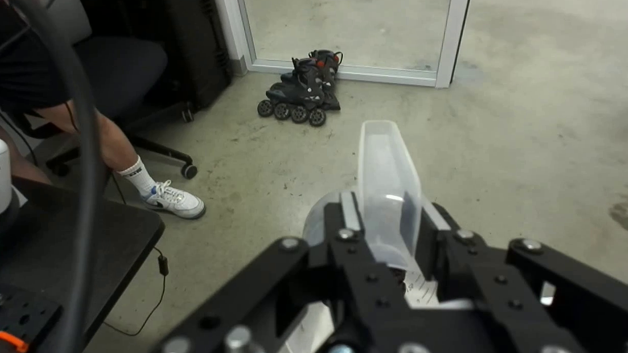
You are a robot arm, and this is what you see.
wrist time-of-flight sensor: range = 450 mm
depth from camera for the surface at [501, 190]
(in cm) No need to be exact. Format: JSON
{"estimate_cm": 151}
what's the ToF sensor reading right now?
450 mm
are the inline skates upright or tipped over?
They're standing upright on their wheels.
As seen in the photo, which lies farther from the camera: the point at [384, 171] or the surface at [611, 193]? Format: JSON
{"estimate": "surface at [611, 193]"}
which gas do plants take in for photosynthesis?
carbon dioxide
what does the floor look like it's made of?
It looks like smooth concrete.
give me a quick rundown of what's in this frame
A black gripper with a translucent plastic piece is in the foreground over a concrete floor, with a pair of inline skates by a glass panel and a seated person's leg on the left.
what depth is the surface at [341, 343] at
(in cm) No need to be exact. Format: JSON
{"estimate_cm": 8}
